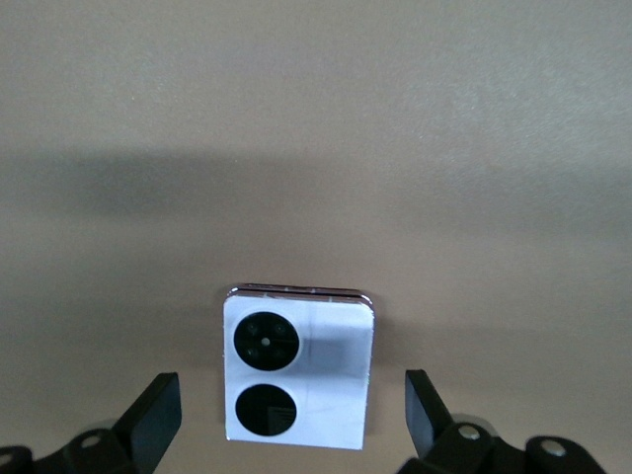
Operator: I'm wondering how far the spot at [451, 284] is from the phone at [297, 367]. (Unit: cm)
Robot: 8.6
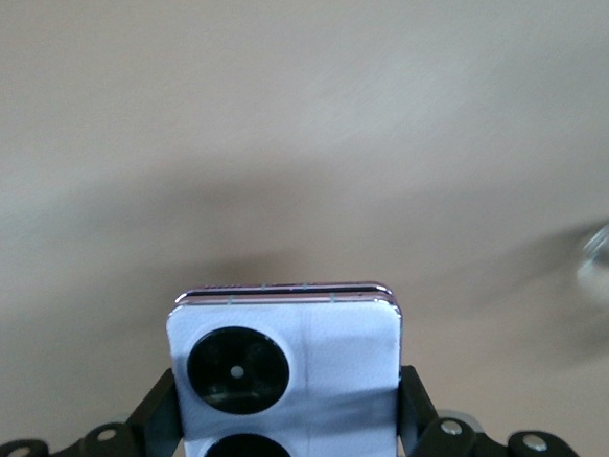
Operator: I'm wondering how far the pale lavender phone at [326, 344] is from the spot at [60, 25]. (Unit: cm)
Robot: 24.6
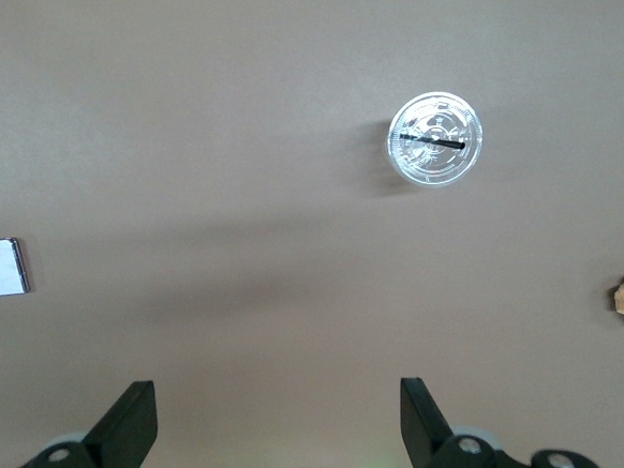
Operator: I'm wondering how far the black straw at [436, 141] is from the spot at [371, 68]. (Unit: cm)
Robot: 18.5
